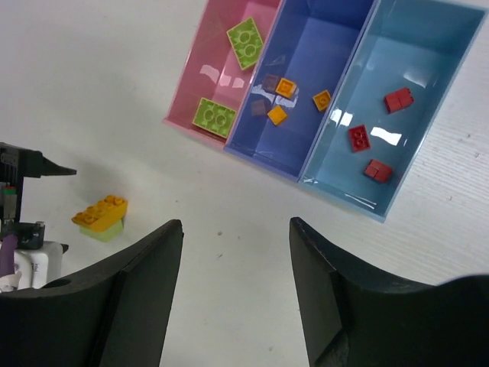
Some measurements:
From the viewpoint of someone facing the lens, which side is the yellow-orange brick near 99,217 on when compared to the lime green brick near 247,42, right or left?
=> right
In pixel coordinates where y counts downward from the top row, which of the lime green brick near 247,42 or the yellow-orange brick near 99,217 has the larger y value?
=> the yellow-orange brick
To push the yellow-orange brick near 99,217 closer to the lime green brick near 247,42, which way in the camera image should the gripper shove it, right or left?
=> right
Viewed in portrait after a clockwise quarter-turn, does the light blue bin near 415,45 lie toward the top or bottom?
=> bottom
Reading the photo row by row from the bottom, which of the lime green brick near 247,42 or the yellow-orange brick near 99,217 would you reach first?
=> the yellow-orange brick
